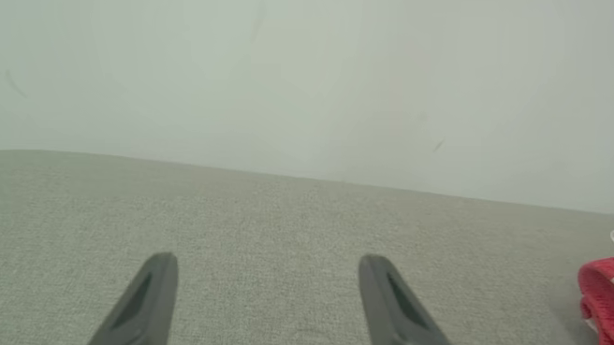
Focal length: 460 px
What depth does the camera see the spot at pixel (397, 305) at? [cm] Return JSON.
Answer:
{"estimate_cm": 9.4}
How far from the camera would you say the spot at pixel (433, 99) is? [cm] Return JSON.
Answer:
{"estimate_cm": 64.9}
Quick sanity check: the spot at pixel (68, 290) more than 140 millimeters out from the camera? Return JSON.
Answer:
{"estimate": true}
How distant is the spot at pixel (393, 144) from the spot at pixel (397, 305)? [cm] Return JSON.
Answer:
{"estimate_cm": 58.6}
